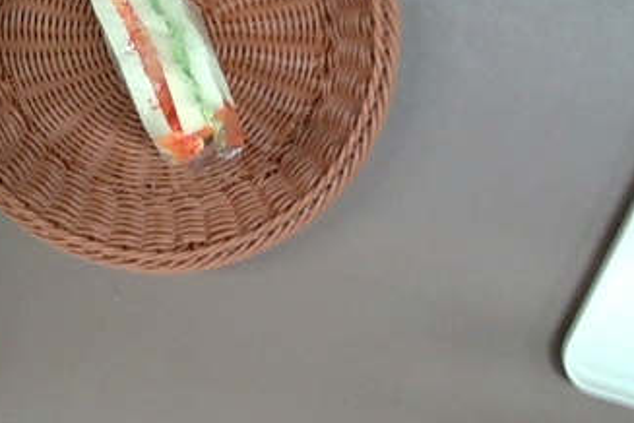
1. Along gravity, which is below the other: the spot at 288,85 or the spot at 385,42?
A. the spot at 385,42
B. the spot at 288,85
B
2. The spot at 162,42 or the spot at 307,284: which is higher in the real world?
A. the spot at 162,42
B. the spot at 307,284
A
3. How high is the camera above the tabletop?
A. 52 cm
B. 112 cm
A
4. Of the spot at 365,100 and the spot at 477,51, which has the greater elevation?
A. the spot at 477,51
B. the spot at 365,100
B
